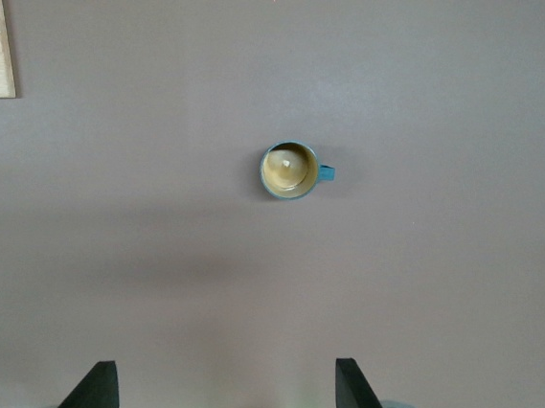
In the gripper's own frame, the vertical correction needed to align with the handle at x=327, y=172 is 10.0cm up.
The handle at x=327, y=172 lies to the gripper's right.
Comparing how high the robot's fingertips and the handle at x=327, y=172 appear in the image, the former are lower.
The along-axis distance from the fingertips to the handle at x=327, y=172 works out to 38.5cm.
